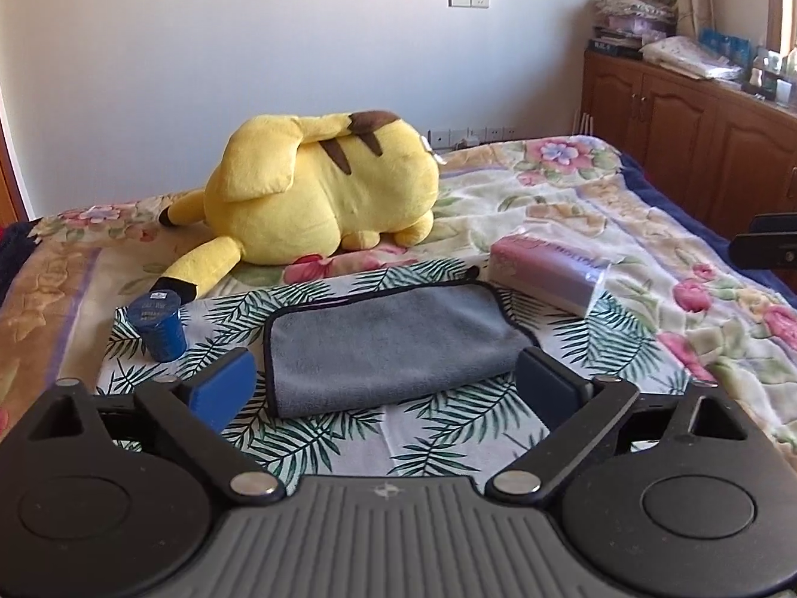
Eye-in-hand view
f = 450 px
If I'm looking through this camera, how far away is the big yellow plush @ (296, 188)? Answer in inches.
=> Close to 25.7 in.
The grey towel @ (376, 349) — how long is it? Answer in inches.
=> Around 11.4 in, longest side.
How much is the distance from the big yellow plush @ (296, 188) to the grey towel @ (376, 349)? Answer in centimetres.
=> ~29.0 cm
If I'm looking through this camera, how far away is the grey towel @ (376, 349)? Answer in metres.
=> Looks like 0.487 m.
